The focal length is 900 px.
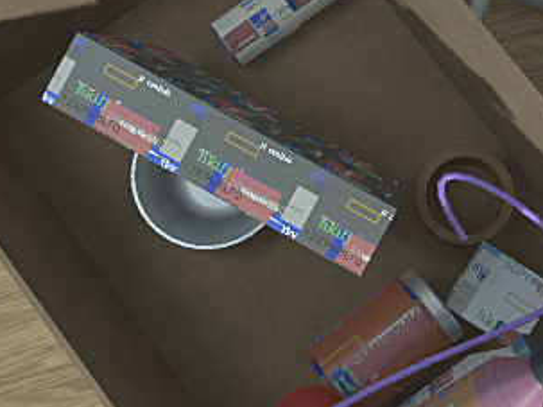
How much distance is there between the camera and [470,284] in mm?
821

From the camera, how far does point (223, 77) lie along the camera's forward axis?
949 millimetres

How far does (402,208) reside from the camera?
0.907 meters

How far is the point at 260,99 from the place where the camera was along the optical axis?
941 mm

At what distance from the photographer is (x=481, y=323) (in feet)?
2.688

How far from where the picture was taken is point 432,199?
2.964 ft

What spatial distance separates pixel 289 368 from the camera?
0.903m

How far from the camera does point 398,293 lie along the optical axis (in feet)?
2.702
